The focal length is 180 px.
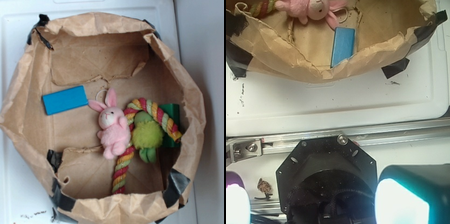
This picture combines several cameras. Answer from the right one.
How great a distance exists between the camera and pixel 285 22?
0.27m

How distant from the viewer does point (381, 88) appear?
0.959ft

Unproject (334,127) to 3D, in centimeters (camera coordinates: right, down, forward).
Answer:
(-0.4, 2.5, 28.1)

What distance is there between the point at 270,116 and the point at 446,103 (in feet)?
0.92

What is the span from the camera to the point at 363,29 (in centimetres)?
29.1

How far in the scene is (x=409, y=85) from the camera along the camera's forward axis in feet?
0.98

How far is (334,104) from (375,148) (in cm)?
9.5

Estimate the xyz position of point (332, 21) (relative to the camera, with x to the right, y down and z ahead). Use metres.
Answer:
(-0.007, -0.141, 0.281)

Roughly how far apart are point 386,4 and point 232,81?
0.28m

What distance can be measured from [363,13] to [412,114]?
17.5cm

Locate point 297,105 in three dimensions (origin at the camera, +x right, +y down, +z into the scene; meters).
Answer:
(-0.063, -0.010, 0.275)

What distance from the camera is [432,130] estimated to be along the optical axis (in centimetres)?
30.2

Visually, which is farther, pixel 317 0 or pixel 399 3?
pixel 399 3

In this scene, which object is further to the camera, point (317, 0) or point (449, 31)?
point (449, 31)

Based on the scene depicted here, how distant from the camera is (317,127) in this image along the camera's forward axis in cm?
27.7

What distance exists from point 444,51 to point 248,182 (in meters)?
0.39

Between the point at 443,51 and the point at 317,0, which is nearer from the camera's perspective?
the point at 317,0

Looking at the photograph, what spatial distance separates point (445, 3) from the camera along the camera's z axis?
31.4 centimetres

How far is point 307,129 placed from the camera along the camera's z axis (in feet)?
0.91

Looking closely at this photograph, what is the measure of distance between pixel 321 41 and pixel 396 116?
0.17 metres

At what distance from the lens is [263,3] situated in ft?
0.83
